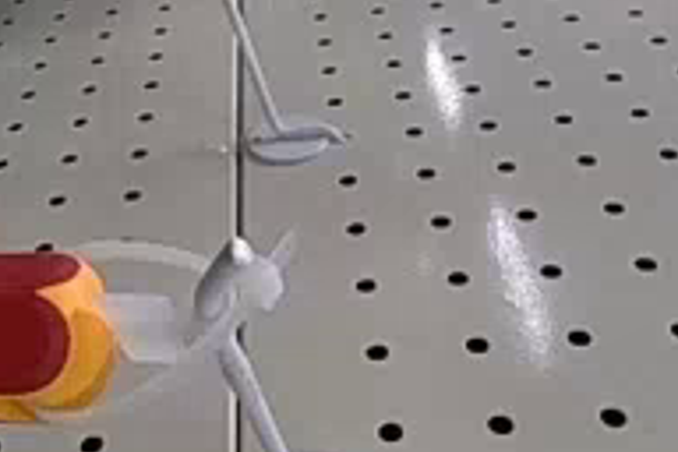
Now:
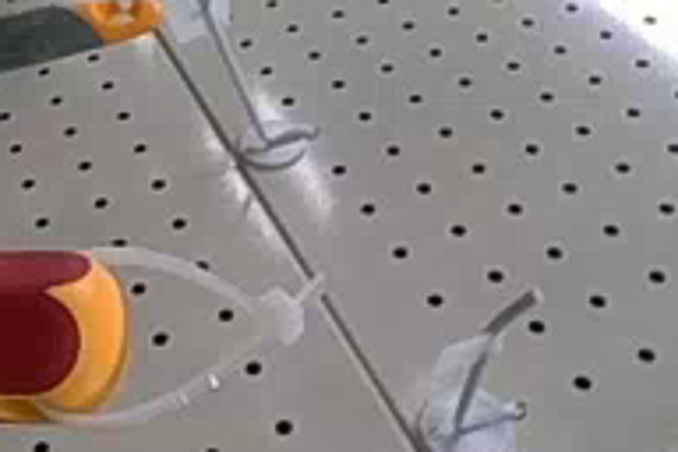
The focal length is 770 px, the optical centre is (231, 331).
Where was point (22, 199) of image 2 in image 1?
[0, 140]
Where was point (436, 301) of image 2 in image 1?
[380, 356]
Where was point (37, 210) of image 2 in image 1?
[5, 152]
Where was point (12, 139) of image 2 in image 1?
[29, 86]
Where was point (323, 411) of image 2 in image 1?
[150, 441]
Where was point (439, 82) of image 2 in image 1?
[530, 114]
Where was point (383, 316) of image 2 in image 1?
[297, 351]
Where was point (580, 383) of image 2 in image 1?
out of view
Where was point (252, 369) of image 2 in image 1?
hidden
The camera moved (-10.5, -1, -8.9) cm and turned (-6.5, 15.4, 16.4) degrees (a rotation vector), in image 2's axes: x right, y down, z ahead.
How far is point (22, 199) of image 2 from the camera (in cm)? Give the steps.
Same point in image 1: (0, 140)
Lens distortion: small
Without the rotation = (0, 140) rotated by (6.5, -15.4, -16.4) degrees = (-332, 130)
Parallax in x = -332 − 22 = -354 px
Pixels from centre = -332 − 231 = -563 px
Depth = (focal length × move right − pixels from centre × move ahead) / parallax = (770 × (-10.5) − (-563) × (-8.9)) / (-354) = (-8085 − 5010.7) / (-354) = -13095.7 / (-354) = 37.0 cm
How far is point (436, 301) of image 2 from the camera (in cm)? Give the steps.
Same point in image 1: (380, 356)
Lens distortion: small
Without the rotation = (380, 356) rotated by (6.5, -15.4, -16.4) degrees = (162, 256)
Parallax in x = 162 − 436 = -274 px
Pixels from centre = 162 − 231 = -69 px
Depth = (focal length × move right − pixels from centre × move ahead) / parallax = (770 × (-10.5) − (-69) × (-8.9)) / (-274) = (-8085 − 614.1) / (-274) = -8699.1 / (-274) = 31.7 cm
